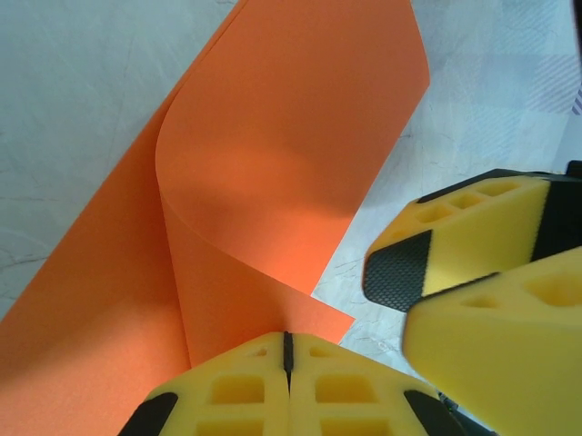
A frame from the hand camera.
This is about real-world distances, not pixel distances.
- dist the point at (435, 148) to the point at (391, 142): 0.05 m
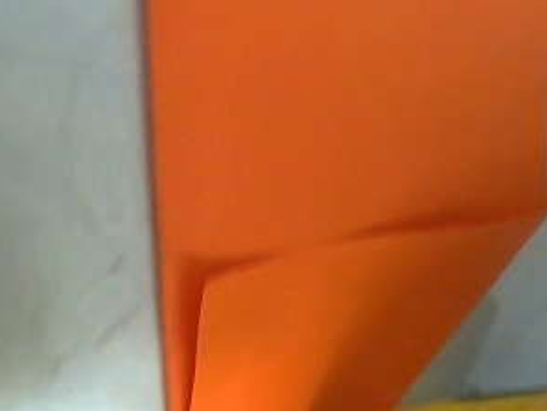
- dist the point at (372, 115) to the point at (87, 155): 0.06 m
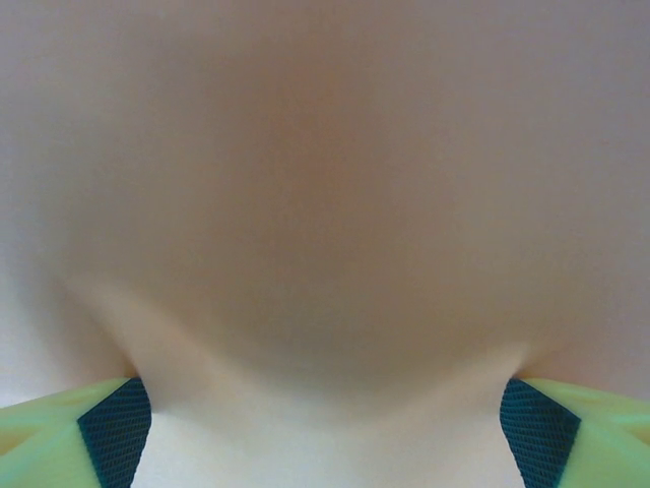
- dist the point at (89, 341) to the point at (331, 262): 0.05 m
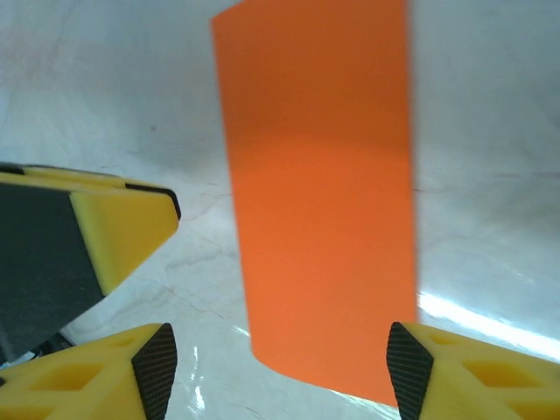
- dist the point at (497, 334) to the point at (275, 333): 0.11 m
